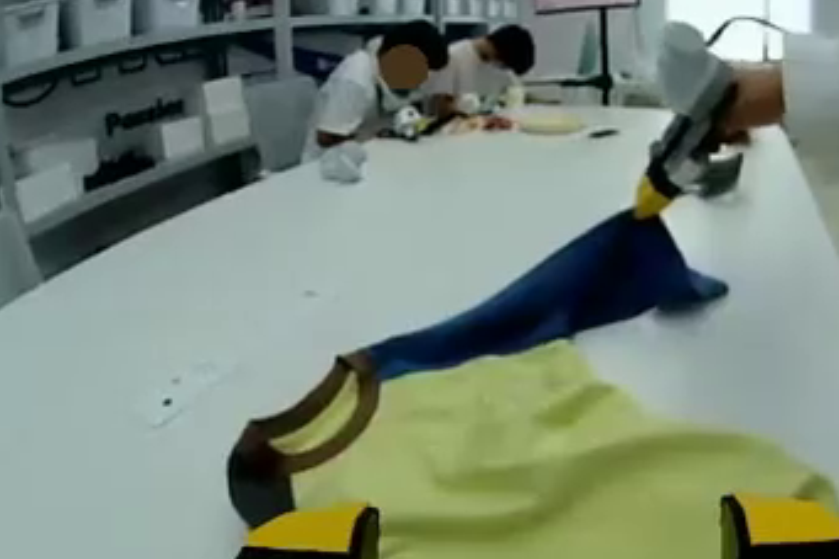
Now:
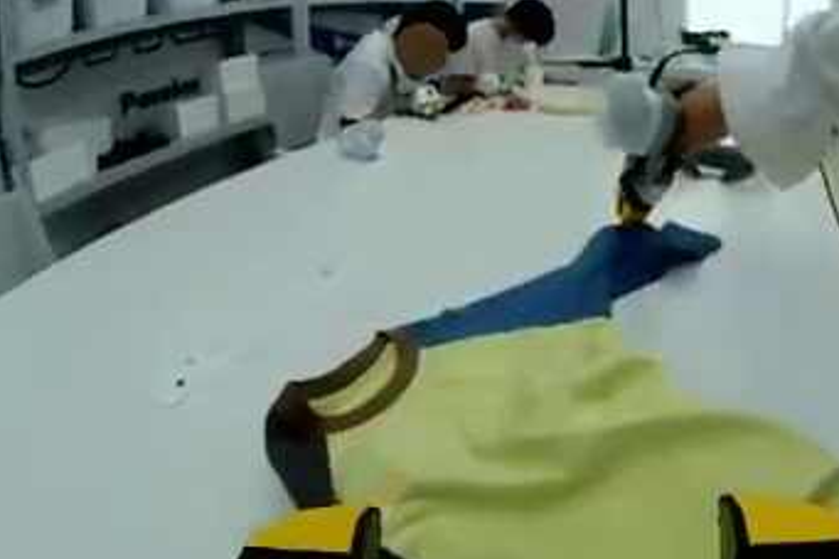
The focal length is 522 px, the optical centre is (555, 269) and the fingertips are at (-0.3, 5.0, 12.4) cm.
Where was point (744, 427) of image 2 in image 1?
[717, 445]
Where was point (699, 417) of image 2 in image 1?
[670, 437]
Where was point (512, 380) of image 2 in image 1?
[475, 411]
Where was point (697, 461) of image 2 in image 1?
[667, 483]
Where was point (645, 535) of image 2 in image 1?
out of view
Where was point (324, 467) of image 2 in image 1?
[288, 506]
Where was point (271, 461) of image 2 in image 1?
[234, 503]
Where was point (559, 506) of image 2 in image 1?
[528, 535]
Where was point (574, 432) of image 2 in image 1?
[541, 459]
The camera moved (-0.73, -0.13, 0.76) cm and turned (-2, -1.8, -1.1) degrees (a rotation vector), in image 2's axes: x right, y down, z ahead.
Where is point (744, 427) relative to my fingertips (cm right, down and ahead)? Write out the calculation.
In image 1: (717, 445)
Lens distortion: too large to triangulate
Depth by eye ≈ 28.6 cm
Right of the camera ≈ 11.2 cm
Down from the camera ≈ 9.4 cm
From the fingertips = (right, down, depth) - fingertips = (11.2, 9.4, 28.6) - (-0.3, 5.0, 12.4) = (11.5, 4.4, 16.2) cm
Between the fingers? no
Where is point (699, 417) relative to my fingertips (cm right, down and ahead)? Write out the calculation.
In image 1: (670, 437)
Lens distortion: too large to triangulate
Depth by eye ≈ 29.4 cm
Right of the camera ≈ 8.6 cm
Down from the camera ≈ 8.8 cm
From the fingertips = (right, down, depth) - fingertips = (8.6, 8.8, 29.4) - (-0.3, 5.0, 12.4) = (8.9, 3.8, 17.0) cm
Between the fingers? no
